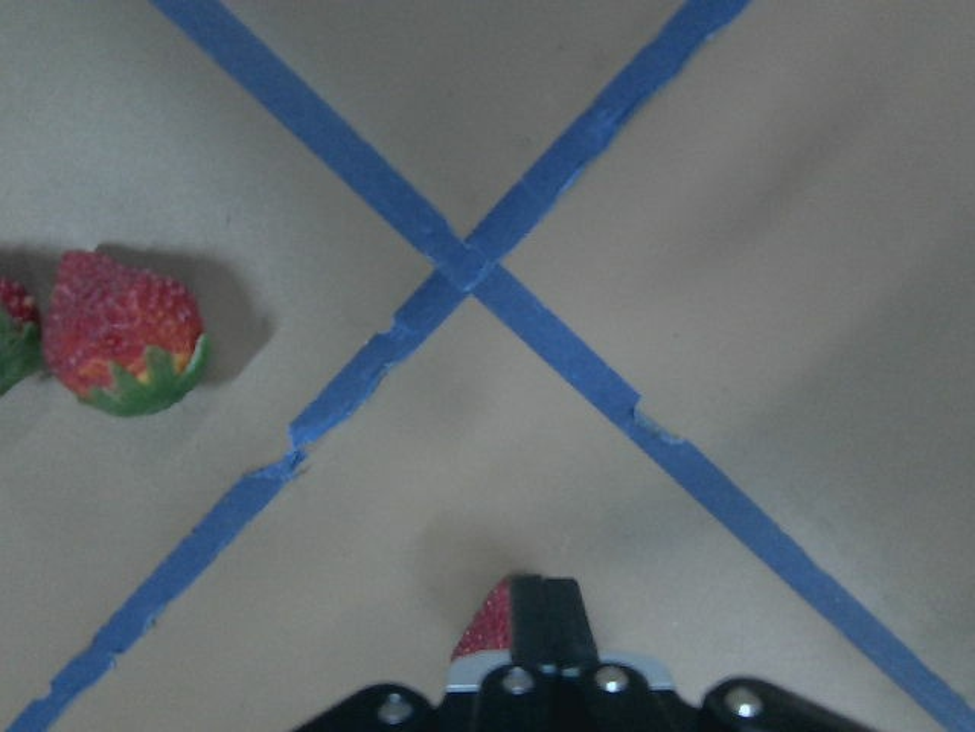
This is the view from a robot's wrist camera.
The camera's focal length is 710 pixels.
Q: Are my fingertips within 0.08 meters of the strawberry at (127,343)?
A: nope
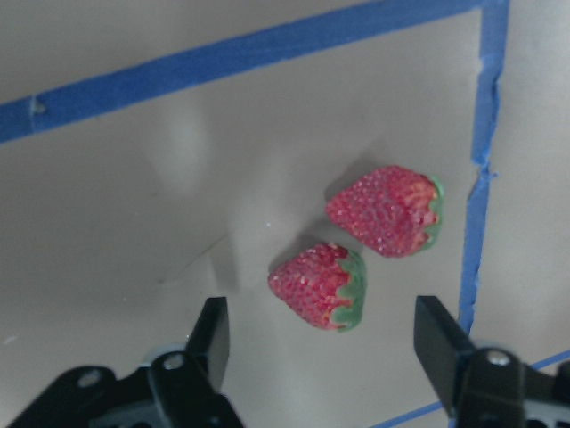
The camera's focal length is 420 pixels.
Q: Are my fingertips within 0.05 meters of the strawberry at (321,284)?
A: yep
